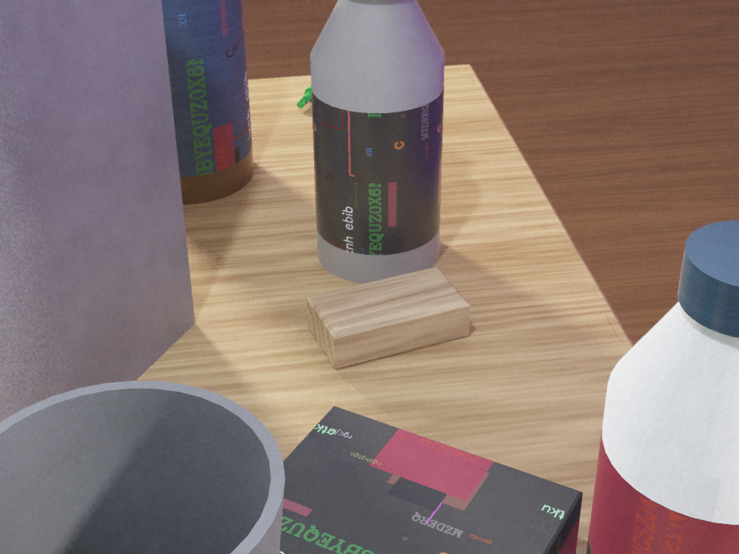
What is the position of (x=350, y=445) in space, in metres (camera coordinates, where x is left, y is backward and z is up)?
(0.006, -0.382, -0.054)

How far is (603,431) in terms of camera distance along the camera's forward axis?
30.0 cm

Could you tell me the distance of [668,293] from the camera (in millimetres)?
1639

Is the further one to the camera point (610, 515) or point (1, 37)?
point (1, 37)

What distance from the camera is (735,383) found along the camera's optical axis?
268 millimetres

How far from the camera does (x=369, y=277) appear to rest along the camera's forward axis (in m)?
0.511

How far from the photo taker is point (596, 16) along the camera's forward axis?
252.2cm

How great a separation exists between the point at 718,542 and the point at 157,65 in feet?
0.826

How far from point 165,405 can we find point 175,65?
282 millimetres

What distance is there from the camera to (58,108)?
37.9 centimetres

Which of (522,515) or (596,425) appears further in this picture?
(596,425)

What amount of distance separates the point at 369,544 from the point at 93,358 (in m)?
0.137

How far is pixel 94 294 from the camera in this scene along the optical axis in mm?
420

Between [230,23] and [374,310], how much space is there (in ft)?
0.526

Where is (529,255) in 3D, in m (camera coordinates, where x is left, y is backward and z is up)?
(-0.071, -0.533, 0.010)

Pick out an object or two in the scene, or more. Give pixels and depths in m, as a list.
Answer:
- block (387, 317): 0.463 m

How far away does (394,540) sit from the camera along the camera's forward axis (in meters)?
0.347

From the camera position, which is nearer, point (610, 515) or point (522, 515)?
point (610, 515)
